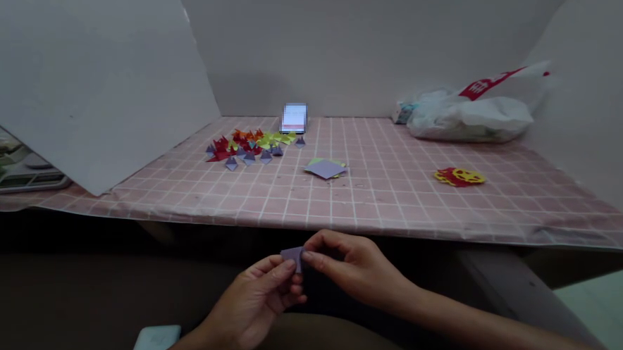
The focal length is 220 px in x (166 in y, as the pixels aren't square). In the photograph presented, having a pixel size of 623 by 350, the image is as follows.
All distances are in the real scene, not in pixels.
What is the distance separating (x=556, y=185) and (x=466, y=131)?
0.252 meters

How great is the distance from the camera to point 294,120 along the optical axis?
713mm

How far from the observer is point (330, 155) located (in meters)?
0.575

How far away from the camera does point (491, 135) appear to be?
63.4 centimetres

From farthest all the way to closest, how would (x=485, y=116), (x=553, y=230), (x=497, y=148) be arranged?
(x=497, y=148) > (x=485, y=116) > (x=553, y=230)

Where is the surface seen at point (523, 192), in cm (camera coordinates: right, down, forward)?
(40.1, 4.8, 45.1)

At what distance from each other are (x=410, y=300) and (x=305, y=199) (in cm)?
25.8

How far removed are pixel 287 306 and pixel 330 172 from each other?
335 millimetres

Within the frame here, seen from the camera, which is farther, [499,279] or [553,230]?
[553,230]

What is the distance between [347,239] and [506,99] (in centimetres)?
66.1

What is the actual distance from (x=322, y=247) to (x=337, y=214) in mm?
142

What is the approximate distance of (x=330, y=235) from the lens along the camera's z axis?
0.751 ft

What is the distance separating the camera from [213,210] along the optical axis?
0.372 meters

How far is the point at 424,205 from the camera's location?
0.402 metres

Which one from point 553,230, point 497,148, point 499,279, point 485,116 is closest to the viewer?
point 499,279

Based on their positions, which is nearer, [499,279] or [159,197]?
[499,279]

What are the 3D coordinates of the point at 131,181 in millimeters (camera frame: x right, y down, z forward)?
(-398, 17, 452)

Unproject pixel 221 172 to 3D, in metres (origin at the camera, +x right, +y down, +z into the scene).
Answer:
(-0.206, -0.008, 0.489)

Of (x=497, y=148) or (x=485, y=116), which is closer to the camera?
(x=485, y=116)

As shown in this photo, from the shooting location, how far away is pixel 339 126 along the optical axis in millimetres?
759

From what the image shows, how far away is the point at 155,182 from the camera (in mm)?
448

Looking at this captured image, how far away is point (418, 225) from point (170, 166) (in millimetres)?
554

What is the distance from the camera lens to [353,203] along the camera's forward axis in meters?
0.402
